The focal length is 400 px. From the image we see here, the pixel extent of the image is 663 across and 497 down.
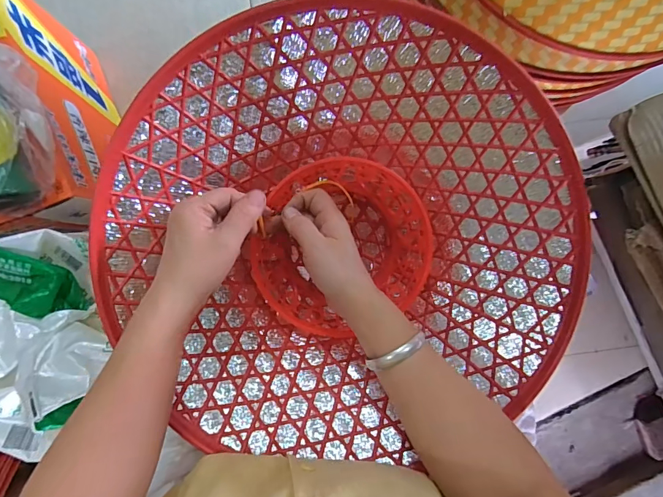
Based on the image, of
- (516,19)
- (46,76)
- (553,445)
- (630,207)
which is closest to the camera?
(630,207)

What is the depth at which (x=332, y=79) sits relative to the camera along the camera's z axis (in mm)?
371

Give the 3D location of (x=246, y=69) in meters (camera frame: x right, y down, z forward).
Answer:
(-0.074, -0.156, 0.350)

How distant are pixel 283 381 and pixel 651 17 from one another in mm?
472

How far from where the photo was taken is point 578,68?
0.417 meters

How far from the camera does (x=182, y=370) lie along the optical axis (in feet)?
1.208

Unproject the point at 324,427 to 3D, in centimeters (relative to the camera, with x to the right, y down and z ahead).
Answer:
(-0.7, 17.4, 38.9)

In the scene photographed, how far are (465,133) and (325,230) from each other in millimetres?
162

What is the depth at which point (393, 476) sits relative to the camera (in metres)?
0.292

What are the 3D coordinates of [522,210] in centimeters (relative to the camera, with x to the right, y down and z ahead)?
(18.0, -3.6, 37.9)

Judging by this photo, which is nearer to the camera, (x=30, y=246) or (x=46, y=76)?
(x=30, y=246)

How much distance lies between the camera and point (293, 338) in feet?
1.408

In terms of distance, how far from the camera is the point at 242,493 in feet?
0.921

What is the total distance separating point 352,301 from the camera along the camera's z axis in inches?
13.60

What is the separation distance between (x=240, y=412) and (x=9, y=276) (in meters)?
0.372

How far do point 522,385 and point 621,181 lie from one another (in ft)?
0.662

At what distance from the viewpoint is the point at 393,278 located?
45.6 centimetres

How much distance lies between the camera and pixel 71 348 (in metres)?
0.488

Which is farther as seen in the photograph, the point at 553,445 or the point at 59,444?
the point at 553,445

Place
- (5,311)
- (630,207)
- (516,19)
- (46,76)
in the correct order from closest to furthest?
(630,207) → (516,19) → (5,311) → (46,76)

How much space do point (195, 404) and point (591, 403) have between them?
1.135 meters

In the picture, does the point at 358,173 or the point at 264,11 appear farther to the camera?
the point at 358,173

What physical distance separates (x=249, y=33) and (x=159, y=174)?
14.3 centimetres
